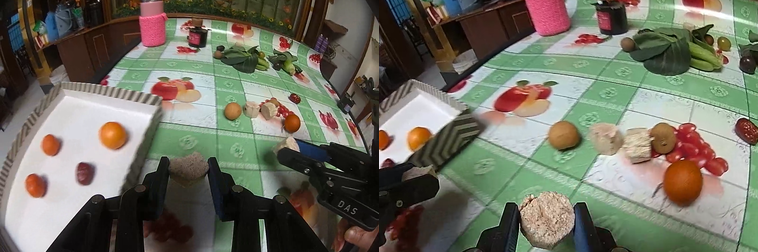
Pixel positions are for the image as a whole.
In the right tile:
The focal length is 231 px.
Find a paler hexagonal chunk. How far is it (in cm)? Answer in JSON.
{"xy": [546, 219], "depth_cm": 11.2}
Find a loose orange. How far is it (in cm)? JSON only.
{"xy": [682, 182], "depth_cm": 12.9}
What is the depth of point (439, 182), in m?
0.230
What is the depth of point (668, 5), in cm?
36.9
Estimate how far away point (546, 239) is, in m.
0.108
